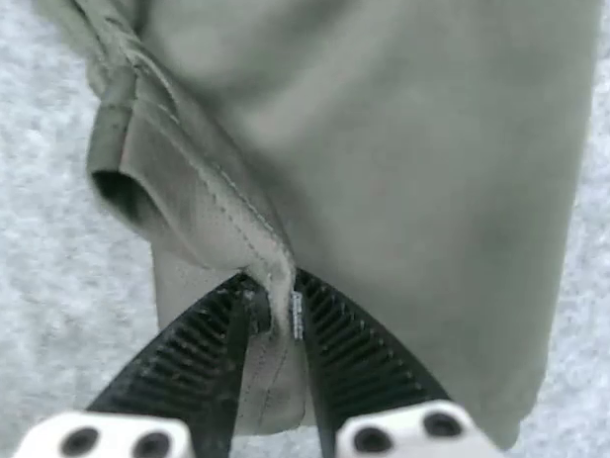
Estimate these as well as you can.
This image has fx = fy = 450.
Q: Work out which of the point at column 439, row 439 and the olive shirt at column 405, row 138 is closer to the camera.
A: point at column 439, row 439
